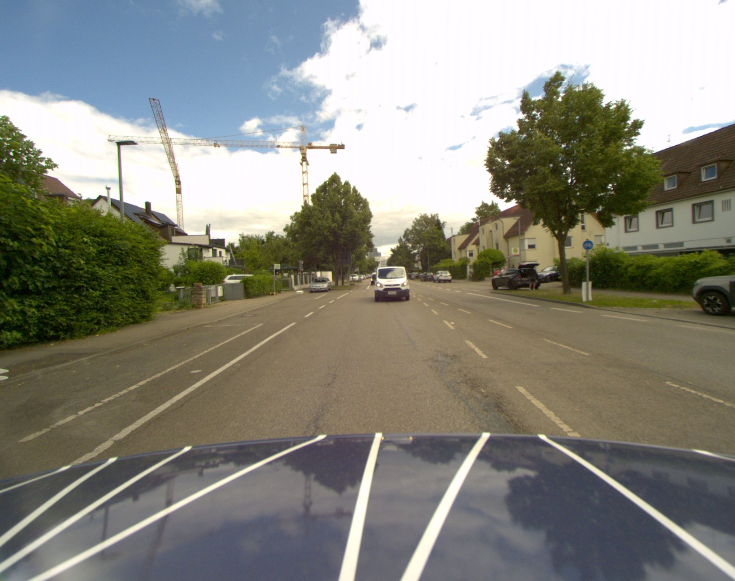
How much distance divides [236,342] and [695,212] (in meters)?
30.8

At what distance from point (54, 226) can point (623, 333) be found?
14.2 meters

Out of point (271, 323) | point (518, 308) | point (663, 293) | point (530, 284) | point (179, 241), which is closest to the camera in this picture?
point (271, 323)

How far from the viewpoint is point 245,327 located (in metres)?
11.1

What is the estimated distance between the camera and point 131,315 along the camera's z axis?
1073 cm

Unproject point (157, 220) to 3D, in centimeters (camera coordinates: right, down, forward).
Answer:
(-2686, -909, 4168)

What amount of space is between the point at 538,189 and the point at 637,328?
7.27 m

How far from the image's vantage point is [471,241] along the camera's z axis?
5951 centimetres

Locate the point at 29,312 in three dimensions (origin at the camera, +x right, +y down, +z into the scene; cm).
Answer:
(-726, 45, 719)

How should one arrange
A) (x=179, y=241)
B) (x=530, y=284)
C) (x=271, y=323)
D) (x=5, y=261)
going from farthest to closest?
1. (x=179, y=241)
2. (x=530, y=284)
3. (x=271, y=323)
4. (x=5, y=261)

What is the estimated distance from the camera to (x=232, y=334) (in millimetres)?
9789

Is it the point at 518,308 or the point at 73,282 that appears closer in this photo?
the point at 73,282

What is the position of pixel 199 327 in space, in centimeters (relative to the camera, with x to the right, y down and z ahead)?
(-548, 121, 1080)

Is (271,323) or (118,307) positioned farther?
(271,323)

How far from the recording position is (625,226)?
1066 inches

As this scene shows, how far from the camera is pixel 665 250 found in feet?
78.5

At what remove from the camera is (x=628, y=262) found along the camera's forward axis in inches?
677

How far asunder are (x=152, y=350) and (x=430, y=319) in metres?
8.16

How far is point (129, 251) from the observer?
32.1 ft

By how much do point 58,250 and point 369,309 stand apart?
34.7 feet

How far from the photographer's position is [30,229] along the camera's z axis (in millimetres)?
7147

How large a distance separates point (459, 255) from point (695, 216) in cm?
4190

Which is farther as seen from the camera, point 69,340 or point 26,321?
point 69,340
